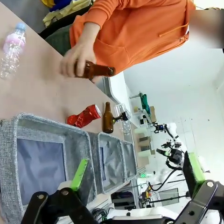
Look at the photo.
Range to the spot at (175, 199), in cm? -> 257.5 centimetres
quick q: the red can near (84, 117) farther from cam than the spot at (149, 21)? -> nope
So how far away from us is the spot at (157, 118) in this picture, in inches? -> 142.2 inches
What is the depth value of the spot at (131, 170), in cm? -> 107.1 centimetres
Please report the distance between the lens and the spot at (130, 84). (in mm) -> 3423 millimetres
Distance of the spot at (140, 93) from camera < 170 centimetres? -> nope
